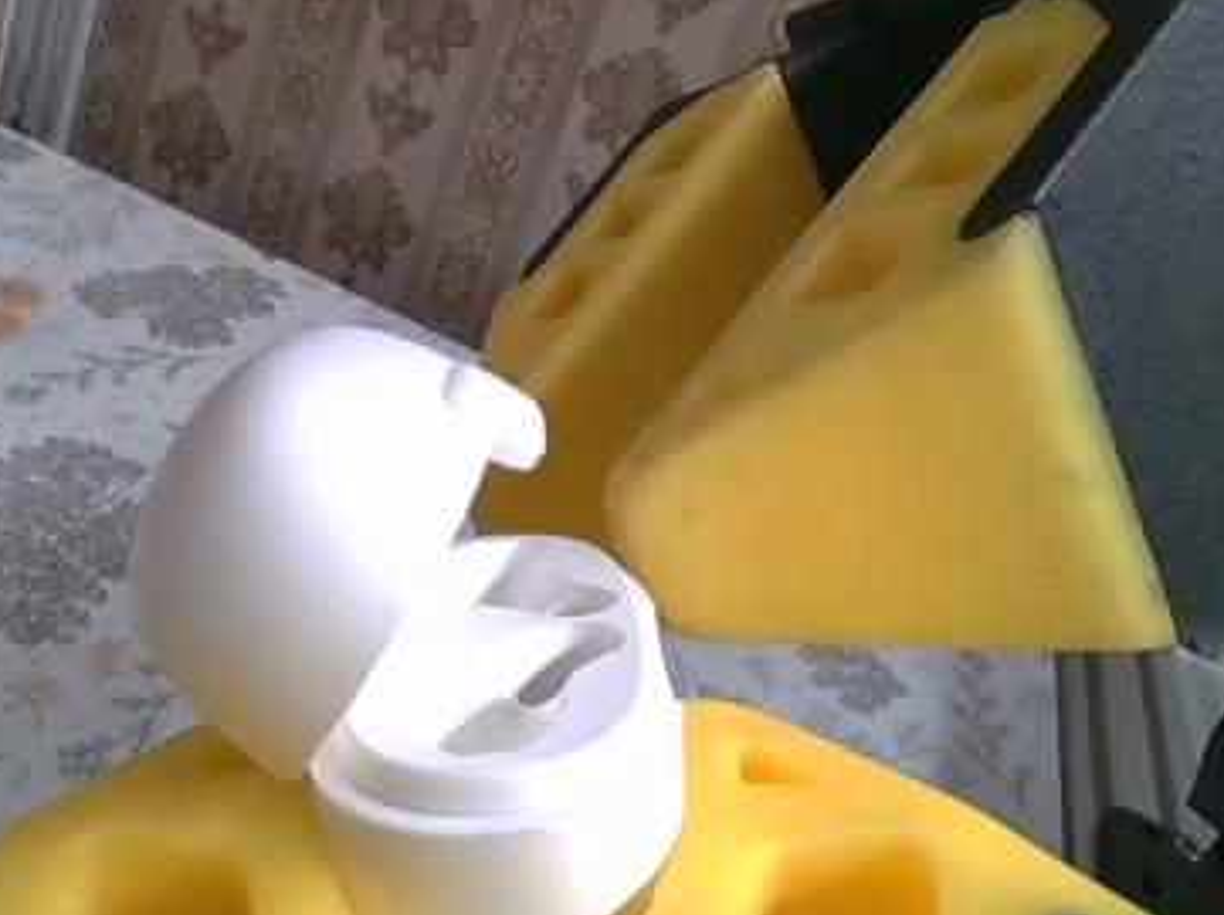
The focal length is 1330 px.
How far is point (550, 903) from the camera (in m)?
0.065
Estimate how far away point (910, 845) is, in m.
0.069
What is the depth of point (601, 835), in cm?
6.5
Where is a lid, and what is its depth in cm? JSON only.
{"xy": [310, 496], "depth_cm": 6.7}
